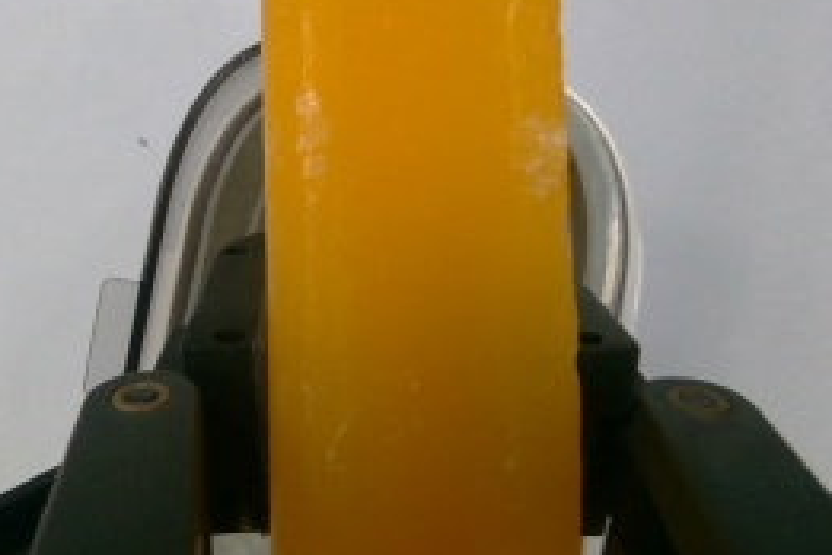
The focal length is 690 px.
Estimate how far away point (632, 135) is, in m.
0.175
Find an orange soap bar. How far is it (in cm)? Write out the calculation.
Position in the image: (416, 157)
Endpoints: (267, 311), (570, 306)
Apparent size = sqrt((570 - 267)^2 + (311 - 306)^2) = 303 px
True size: about 3.3 cm
Depth = focal length * true size / apparent size = 690 * 3.3 / 303 = 7.5 cm
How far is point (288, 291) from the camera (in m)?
0.075
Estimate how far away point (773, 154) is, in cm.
17.1
